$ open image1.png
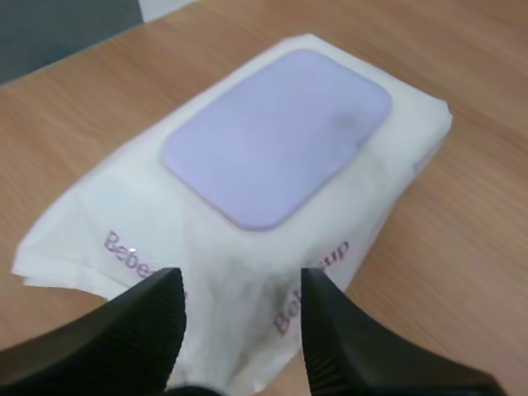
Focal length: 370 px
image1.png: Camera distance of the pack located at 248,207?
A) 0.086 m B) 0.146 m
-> B) 0.146 m
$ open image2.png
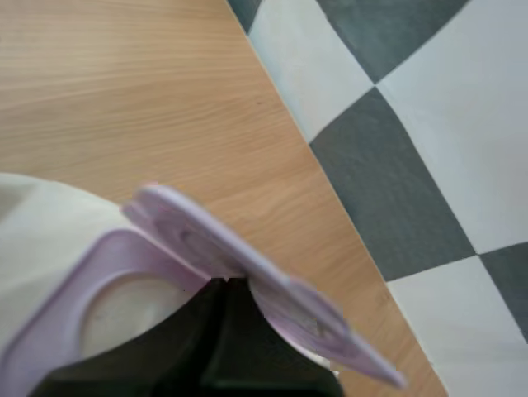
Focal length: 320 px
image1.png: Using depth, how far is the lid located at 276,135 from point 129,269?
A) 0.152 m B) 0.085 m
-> B) 0.085 m
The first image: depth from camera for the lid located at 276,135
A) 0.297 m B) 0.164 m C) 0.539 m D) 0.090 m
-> B) 0.164 m
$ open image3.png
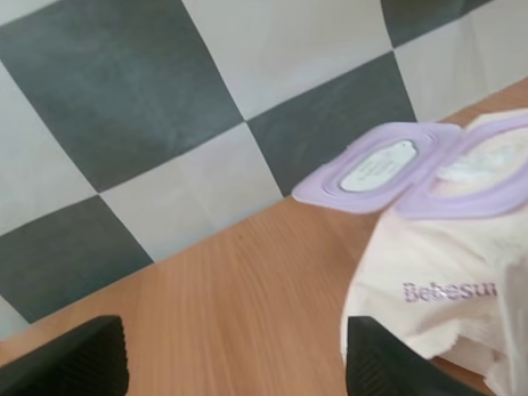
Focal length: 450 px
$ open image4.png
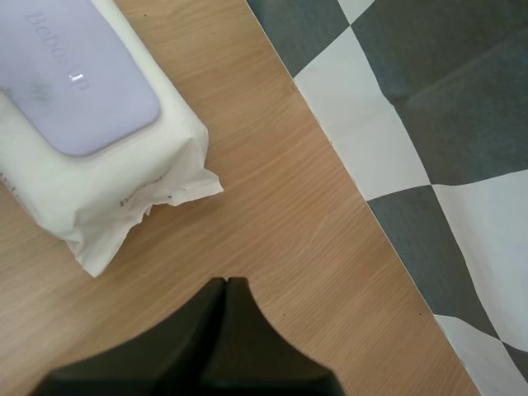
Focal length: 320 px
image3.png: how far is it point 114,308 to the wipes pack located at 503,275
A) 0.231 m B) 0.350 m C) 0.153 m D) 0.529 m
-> B) 0.350 m
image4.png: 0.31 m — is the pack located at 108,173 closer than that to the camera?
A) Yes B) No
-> A) Yes
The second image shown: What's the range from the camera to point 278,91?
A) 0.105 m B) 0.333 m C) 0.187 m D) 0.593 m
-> B) 0.333 m
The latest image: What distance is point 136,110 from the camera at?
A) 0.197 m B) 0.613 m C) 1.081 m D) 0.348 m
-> A) 0.197 m
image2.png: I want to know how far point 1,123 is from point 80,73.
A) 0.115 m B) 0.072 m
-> B) 0.072 m
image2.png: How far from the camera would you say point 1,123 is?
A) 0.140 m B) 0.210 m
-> B) 0.210 m
